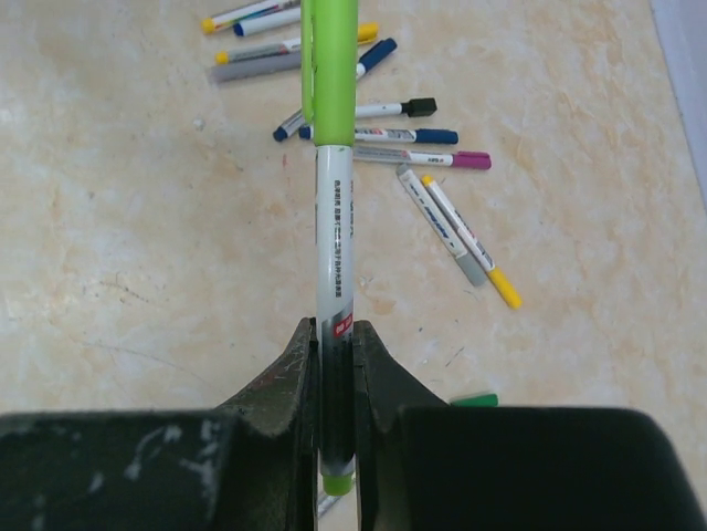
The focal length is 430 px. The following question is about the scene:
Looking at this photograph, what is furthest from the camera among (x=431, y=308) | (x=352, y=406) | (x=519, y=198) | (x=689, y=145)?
(x=689, y=145)

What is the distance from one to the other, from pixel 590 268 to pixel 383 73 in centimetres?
27.4

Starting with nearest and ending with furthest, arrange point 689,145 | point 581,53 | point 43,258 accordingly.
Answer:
1. point 43,258
2. point 581,53
3. point 689,145

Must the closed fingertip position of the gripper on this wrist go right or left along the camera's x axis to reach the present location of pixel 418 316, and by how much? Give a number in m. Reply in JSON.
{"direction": "right", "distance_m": 0.057}

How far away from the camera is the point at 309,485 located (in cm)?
8.8

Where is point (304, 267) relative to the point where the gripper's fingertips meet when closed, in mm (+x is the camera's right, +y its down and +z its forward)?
(-34, -22, 183)

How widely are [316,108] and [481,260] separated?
0.959 ft

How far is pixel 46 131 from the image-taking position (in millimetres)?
286

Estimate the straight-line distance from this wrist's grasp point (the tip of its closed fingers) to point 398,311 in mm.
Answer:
208

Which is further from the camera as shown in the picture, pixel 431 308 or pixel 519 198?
pixel 519 198

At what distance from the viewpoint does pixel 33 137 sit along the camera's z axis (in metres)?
0.282

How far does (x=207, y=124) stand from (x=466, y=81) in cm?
24.2

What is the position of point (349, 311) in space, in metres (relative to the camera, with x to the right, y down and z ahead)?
(-0.001, 0.012, 0.120)

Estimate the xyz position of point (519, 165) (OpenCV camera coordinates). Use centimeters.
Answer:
(16.0, -10.0, 41.4)

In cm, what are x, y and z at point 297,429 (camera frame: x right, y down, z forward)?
(-0.9, 2.5, 6.8)

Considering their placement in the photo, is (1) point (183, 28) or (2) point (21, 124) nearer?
(2) point (21, 124)

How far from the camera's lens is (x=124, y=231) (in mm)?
293

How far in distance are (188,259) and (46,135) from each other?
4.80 inches

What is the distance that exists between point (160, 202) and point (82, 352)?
11.1cm

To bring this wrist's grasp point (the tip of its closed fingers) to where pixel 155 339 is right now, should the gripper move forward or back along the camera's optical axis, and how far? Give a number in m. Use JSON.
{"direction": "forward", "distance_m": 0.142}

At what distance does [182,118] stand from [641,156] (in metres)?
0.471

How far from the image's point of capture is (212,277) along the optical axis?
309 mm

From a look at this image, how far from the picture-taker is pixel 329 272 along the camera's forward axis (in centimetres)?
11.7

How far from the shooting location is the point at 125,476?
0.031m

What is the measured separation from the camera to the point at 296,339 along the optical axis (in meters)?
0.123

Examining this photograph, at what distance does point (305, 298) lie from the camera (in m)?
0.329

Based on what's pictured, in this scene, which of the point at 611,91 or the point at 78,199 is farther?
the point at 611,91
